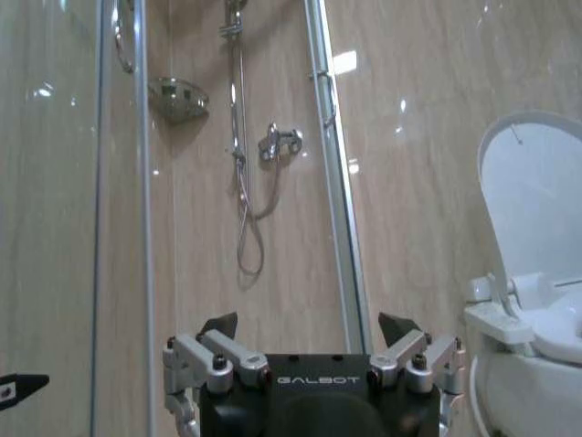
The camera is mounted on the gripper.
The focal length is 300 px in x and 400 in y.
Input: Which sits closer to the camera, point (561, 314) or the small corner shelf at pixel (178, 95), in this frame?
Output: Point (561, 314).
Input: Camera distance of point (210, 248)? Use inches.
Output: 54.8 inches.
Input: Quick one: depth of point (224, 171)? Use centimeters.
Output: 145.0 centimeters.
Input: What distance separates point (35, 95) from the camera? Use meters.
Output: 0.845 meters.
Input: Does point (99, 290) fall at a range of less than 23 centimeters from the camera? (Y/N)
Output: N.
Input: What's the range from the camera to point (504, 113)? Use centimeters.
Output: 124.5 centimeters.
